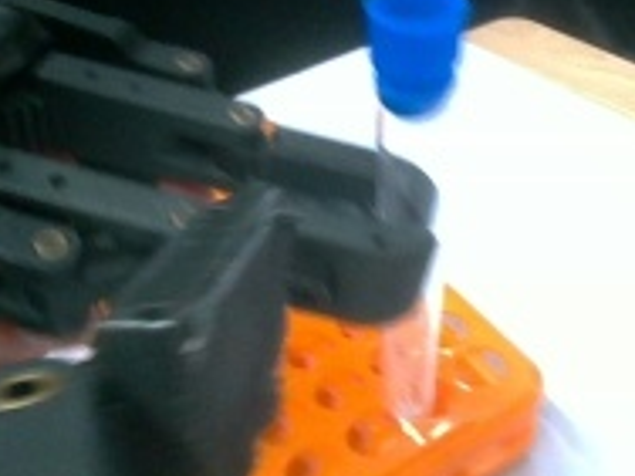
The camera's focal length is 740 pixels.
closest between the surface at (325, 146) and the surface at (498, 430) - the surface at (325, 146)
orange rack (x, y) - (396, 470)
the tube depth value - 135 millimetres
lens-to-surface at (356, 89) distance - 529 millimetres
